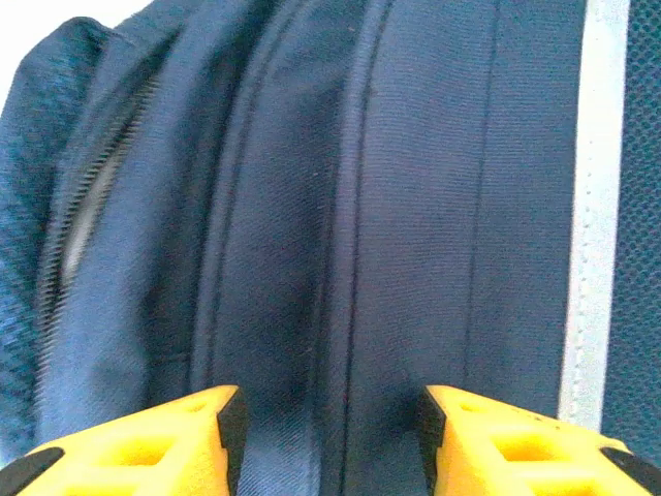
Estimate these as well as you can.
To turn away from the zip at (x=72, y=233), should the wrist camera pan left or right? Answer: right
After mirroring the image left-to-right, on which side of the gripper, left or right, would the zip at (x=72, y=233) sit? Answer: right
